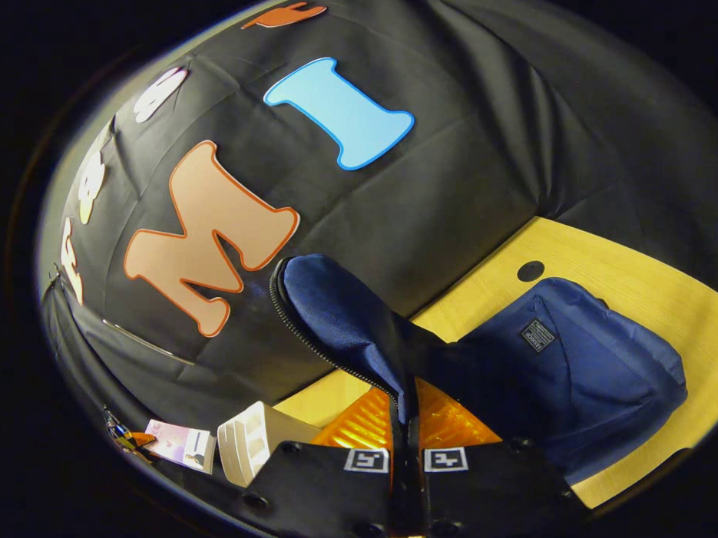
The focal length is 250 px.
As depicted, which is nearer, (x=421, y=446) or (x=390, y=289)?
(x=421, y=446)

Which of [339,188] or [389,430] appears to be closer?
[389,430]

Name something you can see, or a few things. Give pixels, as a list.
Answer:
- table (645, 293)
- book (180, 443)
- dark blue schoolbag (575, 377)
- white bookshelf (249, 443)

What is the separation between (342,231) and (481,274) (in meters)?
0.30

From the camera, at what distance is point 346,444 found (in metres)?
0.07

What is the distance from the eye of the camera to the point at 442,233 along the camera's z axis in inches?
17.68

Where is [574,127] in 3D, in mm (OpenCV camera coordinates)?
(487, -412, 316)

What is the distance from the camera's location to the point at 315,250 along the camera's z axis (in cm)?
43.9

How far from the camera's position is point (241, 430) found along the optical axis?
1.270ft

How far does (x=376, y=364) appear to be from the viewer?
10.9 cm

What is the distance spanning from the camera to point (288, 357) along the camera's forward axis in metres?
0.54

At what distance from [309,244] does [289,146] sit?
0.21 m

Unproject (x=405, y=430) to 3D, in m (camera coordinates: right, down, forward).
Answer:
(0.016, 0.080, 0.084)

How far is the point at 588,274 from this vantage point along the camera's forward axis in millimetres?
253

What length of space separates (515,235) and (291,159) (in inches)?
19.68

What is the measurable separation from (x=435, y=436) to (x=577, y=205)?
66.1 centimetres

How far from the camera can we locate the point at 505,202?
1.416ft

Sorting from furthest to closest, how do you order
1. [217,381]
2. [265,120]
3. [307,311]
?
[217,381], [265,120], [307,311]
